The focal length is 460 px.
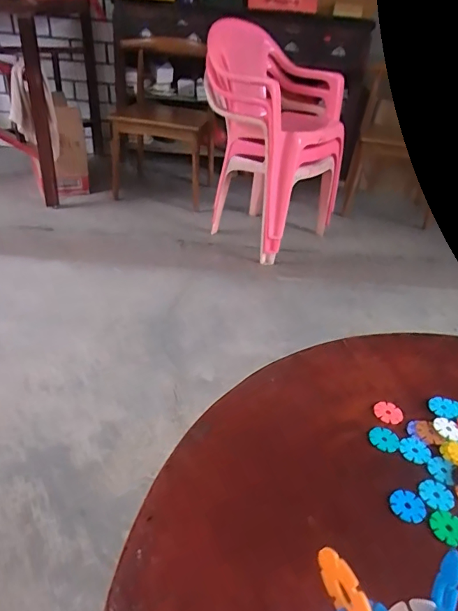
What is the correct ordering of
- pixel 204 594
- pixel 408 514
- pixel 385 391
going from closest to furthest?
pixel 204 594, pixel 408 514, pixel 385 391

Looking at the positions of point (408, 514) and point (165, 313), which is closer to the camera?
point (408, 514)

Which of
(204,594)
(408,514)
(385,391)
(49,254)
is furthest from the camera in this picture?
(49,254)

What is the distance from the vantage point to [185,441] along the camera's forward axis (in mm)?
465

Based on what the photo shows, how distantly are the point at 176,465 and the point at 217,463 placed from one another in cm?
4.0

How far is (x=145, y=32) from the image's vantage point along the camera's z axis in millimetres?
1958

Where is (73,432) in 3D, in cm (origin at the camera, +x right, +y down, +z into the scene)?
(-37.9, 30.9, 111.2)

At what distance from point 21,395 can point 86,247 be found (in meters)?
0.72

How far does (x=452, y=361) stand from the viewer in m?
0.60

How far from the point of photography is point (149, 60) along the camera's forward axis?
6.886 ft

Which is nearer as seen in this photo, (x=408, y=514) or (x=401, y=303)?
(x=408, y=514)

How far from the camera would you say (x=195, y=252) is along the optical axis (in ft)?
6.13

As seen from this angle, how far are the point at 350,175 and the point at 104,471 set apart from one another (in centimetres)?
174.0

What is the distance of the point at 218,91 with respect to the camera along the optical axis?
1.65 meters

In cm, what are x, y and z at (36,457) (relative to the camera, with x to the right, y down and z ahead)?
(-44.3, 35.0, 105.0)

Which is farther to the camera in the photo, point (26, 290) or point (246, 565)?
point (26, 290)

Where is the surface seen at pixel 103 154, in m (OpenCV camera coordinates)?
(-0.740, -0.893, 2.696)

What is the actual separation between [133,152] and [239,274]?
3.501 ft

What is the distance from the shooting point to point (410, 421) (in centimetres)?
51.5

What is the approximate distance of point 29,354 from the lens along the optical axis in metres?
1.37

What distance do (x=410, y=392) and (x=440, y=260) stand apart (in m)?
1.57

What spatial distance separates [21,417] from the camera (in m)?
1.19
